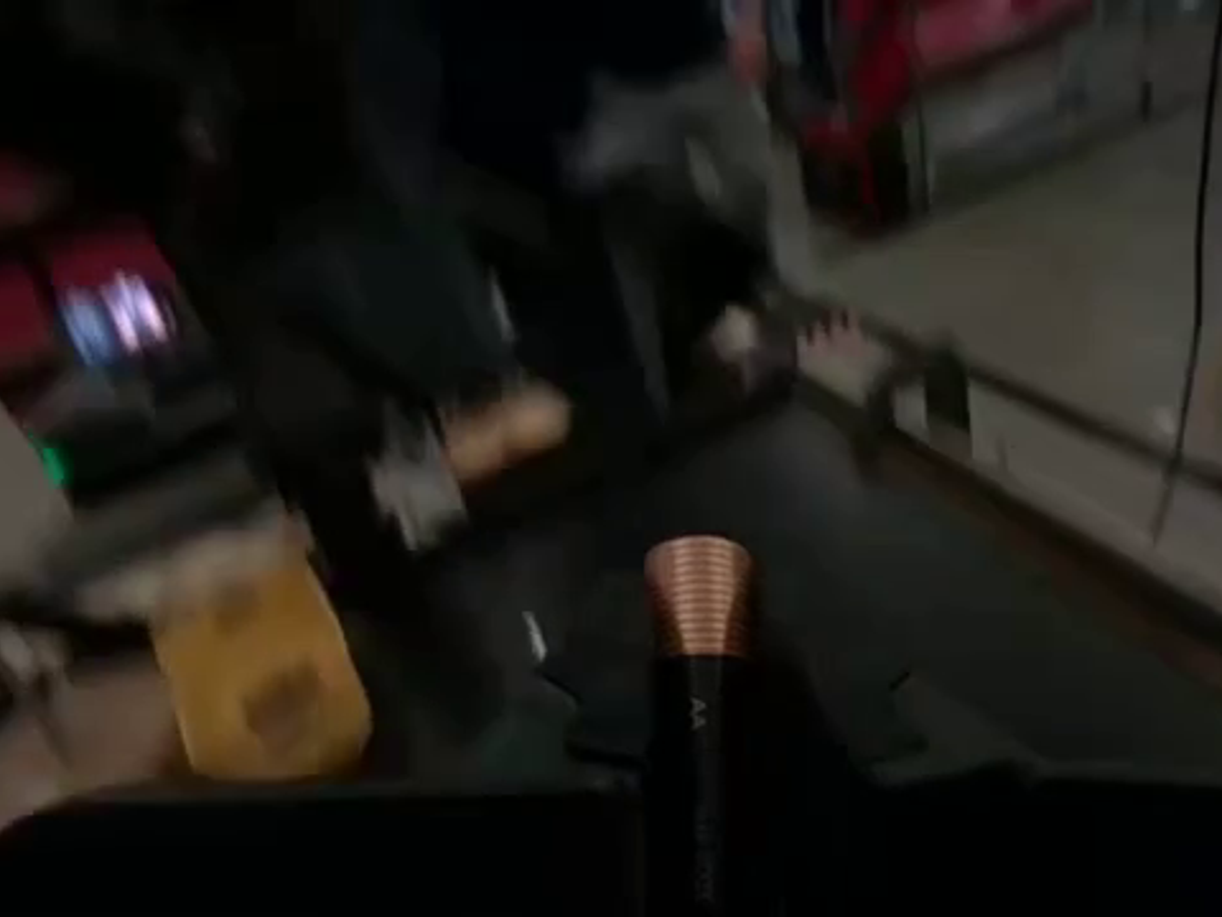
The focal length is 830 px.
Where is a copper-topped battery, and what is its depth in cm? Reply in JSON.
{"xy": [696, 569], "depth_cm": 9.7}
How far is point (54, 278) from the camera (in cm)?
221.4
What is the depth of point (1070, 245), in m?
2.725
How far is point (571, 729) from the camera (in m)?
0.065
